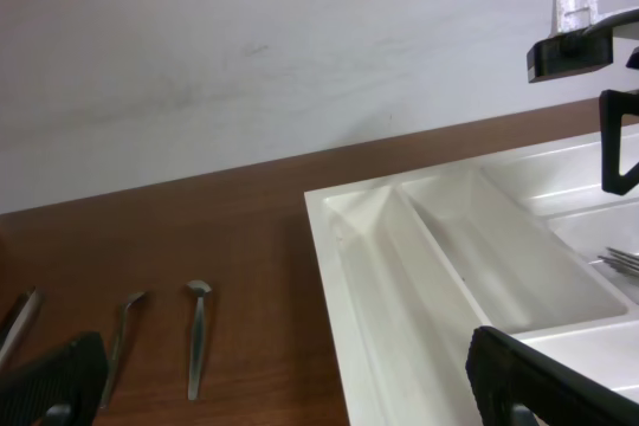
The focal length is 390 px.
(1) Which side of the image is free of the fork at pixel (634, 265), left or right?
Solution: Left
(2) Which way would you flick the slim metal utensil at pixel (198, 285), left or right from the camera's view, to widen its gap to the fork at pixel (634, 265)?
Solution: Left
(3) Does the left half of the photo contain less or more of the slim metal utensil at pixel (198, 285) than the right half?
Solution: More
